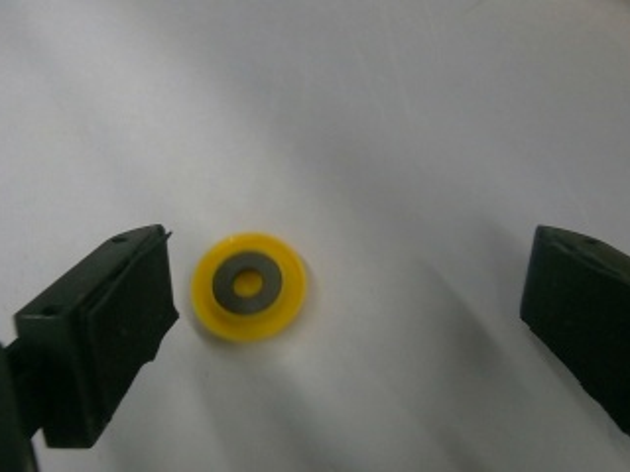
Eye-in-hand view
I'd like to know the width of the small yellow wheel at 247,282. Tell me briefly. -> The small yellow wheel at 247,282 is roughly 3.0 cm across.
